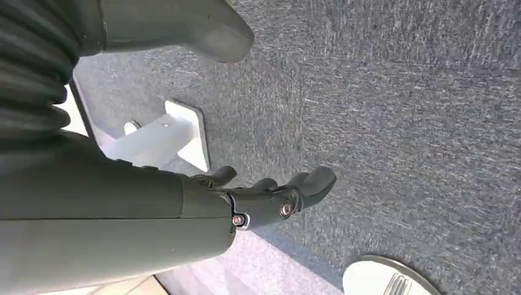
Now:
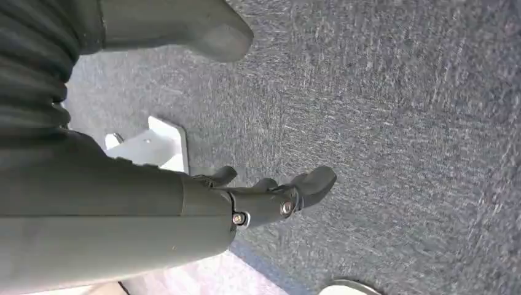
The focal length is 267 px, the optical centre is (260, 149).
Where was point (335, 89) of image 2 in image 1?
[359, 55]
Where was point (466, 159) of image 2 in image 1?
[509, 120]
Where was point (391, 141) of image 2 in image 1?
[422, 106]
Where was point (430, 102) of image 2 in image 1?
[468, 59]
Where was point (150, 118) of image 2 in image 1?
[167, 102]
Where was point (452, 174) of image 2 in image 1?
[493, 138]
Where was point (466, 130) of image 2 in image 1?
[510, 87]
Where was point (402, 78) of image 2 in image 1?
[434, 36]
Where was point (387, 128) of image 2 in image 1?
[418, 92]
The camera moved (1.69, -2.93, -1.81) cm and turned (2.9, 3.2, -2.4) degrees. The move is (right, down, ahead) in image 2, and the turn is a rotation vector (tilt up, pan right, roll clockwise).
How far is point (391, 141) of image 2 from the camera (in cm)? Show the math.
Match in image 1: (422, 106)
Lens distortion: small
Without the rotation = (422, 106) rotated by (-2.9, -3.2, 2.4) degrees = (403, 127)
Parallax in y = 127 − 141 = -14 px
Pixels from centre = 127 − 149 = -22 px
Depth = (focal length × move down − pixels from centre × move ahead) / parallax = (267 × (-2.93) − (-22) × (-1.81)) / (-14) = (-782.31 − 39.82) / (-14) = -822.13 / (-14) = 58.7 cm
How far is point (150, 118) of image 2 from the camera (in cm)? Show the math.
Match in image 1: (167, 102)
Lens distortion: small
Without the rotation = (167, 102) rotated by (-2.9, -3.2, 2.4) degrees = (153, 111)
Parallax in y = 111 − 118 = -7 px, too small to triangulate
Depth ≈ 122.9 cm
